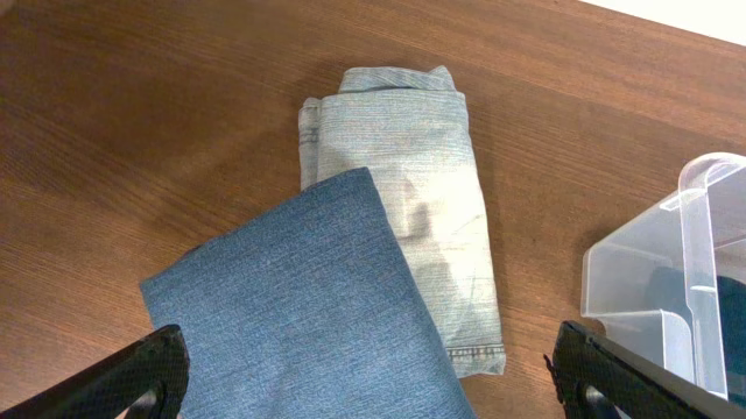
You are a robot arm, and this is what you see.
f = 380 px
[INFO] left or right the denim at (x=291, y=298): left
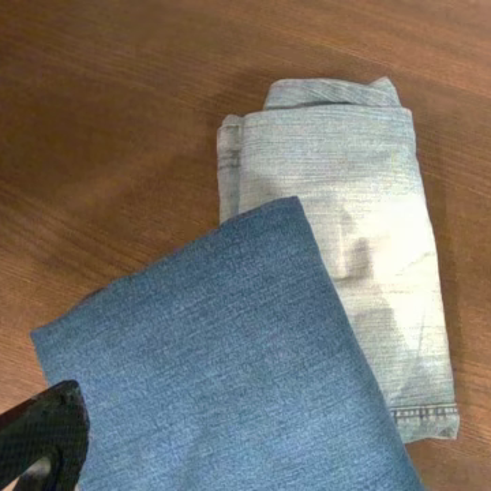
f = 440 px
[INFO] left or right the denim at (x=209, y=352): left
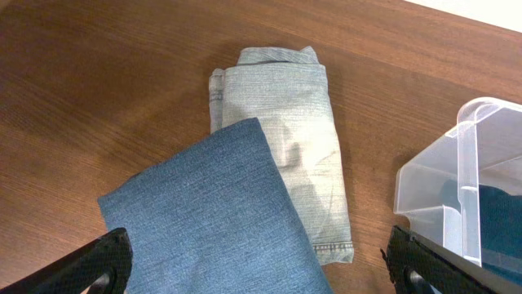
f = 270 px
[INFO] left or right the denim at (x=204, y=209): left
